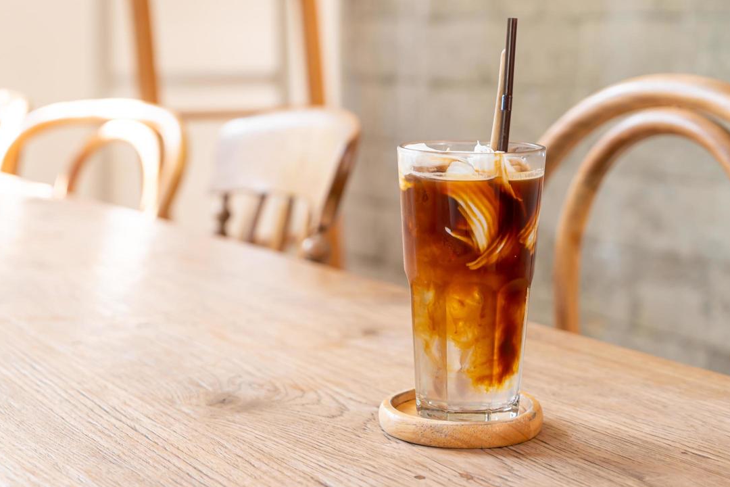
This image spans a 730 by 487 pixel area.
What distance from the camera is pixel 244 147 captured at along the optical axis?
1381 millimetres

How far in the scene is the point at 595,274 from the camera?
9.17ft

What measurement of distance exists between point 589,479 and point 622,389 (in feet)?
0.53

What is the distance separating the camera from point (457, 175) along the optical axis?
54 centimetres

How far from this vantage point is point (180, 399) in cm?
62

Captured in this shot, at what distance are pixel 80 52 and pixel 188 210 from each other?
615mm

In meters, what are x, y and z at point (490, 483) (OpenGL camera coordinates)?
(0.06, -0.11, -0.49)

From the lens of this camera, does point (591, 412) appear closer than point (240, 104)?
Yes

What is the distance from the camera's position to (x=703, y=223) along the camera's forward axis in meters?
2.52

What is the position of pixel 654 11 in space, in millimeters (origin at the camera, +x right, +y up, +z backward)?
(684, 547, -2585)

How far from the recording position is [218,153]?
140 cm

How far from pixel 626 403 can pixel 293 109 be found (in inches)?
31.9

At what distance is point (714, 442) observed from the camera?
1.81 feet

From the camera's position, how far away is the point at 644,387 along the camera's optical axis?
2.14 feet

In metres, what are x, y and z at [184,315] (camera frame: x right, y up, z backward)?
(-0.14, -0.05, -0.82)

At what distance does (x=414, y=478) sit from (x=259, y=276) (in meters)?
0.49

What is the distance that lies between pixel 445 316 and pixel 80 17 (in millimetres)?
3005

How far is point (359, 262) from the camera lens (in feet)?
11.9

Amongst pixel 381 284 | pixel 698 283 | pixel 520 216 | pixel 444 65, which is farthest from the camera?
pixel 444 65

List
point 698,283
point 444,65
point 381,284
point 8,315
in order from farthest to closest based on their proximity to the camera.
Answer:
point 444,65
point 698,283
point 381,284
point 8,315

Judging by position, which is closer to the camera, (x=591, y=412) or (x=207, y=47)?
(x=591, y=412)

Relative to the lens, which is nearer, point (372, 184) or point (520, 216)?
point (520, 216)

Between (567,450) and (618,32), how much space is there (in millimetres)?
2290
